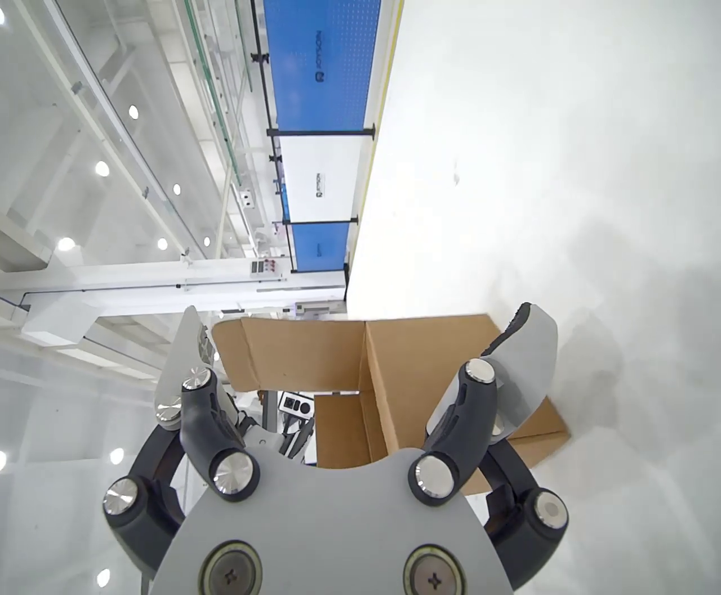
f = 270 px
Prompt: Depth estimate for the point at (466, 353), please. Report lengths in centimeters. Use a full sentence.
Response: In this image, the depth of the point at (466, 353) is roughly 14.1 centimeters.

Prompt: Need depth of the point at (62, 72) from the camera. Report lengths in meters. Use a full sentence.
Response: From where the picture was taken, the point at (62, 72) is about 2.619 meters away.

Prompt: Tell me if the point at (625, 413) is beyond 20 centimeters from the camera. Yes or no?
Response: no

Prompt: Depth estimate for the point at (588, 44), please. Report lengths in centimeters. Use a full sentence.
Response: The distance between the lens and the point at (588, 44) is 9.3 centimeters.

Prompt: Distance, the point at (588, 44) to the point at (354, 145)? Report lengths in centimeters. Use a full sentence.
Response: In the real scene, the point at (588, 44) and the point at (354, 145) are separated by 294.3 centimeters, point to point.

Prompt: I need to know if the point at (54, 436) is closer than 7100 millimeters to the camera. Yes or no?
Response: yes

